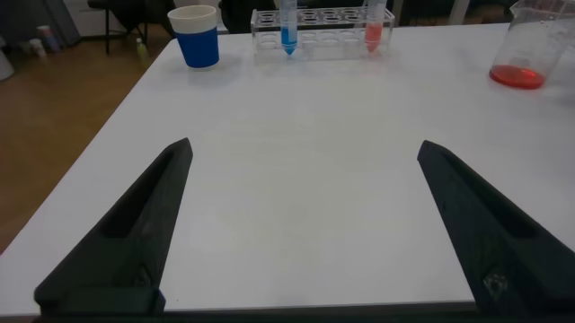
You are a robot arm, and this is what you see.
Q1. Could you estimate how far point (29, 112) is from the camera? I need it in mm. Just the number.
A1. 1826

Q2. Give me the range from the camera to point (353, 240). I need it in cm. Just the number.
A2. 25.0

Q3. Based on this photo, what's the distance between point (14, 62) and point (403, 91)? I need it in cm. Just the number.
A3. 324.4

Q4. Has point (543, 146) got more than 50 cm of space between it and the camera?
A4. No.

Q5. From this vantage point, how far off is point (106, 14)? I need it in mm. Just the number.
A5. 2394

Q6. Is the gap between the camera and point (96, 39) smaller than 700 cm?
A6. Yes.

